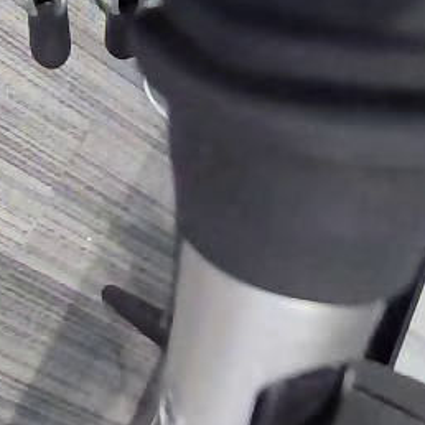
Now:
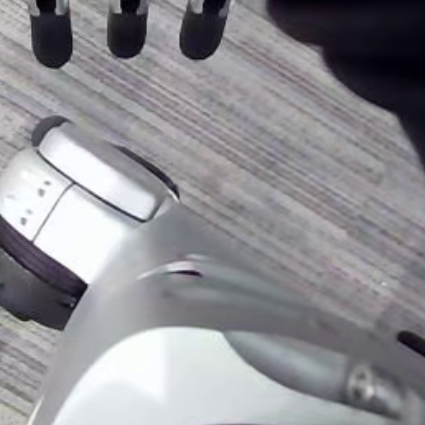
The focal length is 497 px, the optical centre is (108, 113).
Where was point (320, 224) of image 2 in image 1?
[24, 181]
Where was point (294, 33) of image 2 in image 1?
on the gripper
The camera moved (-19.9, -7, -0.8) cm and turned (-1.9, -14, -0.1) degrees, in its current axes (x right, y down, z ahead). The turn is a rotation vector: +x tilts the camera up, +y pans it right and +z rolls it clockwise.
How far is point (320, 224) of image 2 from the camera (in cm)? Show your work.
Match in image 1: (24, 181)
Lens distortion: small
With the camera's turn undone = (24, 181) rotated by (1.9, 14, 0.1) degrees = (146, 164)
Shift in x = 146 - 320 = -174 px
Pixels from centre = 146 - 108 = 38 px
Depth = (focal length * move right - pixels from centre * move ahead) / shift = (497 * (-19.9) - 38 * (-0.8)) / (-174) = (-9890.3 - (-30.4)) / (-174) = -9859.9 / (-174) = 56.7 cm
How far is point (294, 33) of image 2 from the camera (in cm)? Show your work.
Match in image 1: it moves with the camera, so can't triangulate
Depth by eye ~ 8.1 cm
